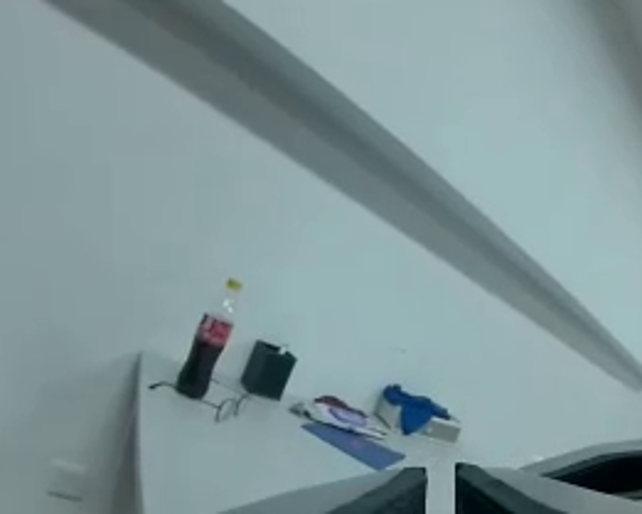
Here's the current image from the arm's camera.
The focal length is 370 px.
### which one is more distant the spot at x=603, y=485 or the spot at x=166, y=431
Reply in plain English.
The spot at x=166, y=431, by depth.

